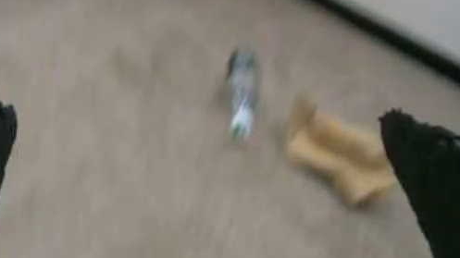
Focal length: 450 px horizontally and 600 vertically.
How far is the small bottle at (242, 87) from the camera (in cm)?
72.2
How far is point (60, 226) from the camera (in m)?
0.483
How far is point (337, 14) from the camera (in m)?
1.338
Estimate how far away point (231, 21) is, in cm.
106.3
